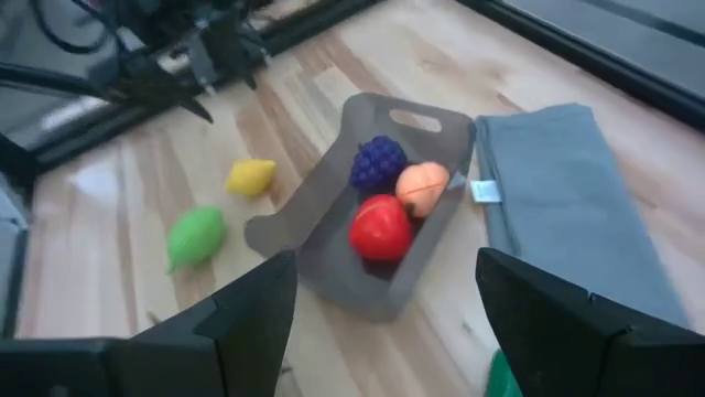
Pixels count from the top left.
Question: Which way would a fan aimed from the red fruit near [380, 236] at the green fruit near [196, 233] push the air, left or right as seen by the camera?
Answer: Left.

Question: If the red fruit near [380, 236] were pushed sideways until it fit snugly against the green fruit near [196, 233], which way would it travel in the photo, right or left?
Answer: Left.

